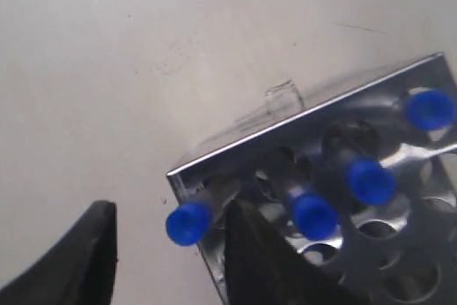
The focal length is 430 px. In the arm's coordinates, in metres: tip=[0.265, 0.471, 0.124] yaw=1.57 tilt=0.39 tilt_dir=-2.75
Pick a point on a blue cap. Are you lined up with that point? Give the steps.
Blue cap: pixel (431, 109)
Spot straight below the gripper: (175, 225)
Offset right in the image ≈ 0.072 m
Offset up in the image ≈ 0.035 m
Image right, in the arm's axes = (cos(yaw), sin(yaw)) = (cos(1.57), sin(1.57)) = (0.001, 1.000)
Image up, in the arm's axes = (-sin(yaw), cos(yaw)) = (-1.000, 0.001)
Move = offset right × image right + offset up × image up = 0.072 × (0.001, 1.000) + 0.035 × (-1.000, 0.001) = (-0.035, 0.072) m
Target = tip + move = (0.265, 0.471) + (-0.035, 0.072) = (0.230, 0.543) m
Distance to move = √((-0.035)² + 0.072²) = 0.080 m
Lined up (within 0.02 m)? 0.080 ≥ 0.02, so no
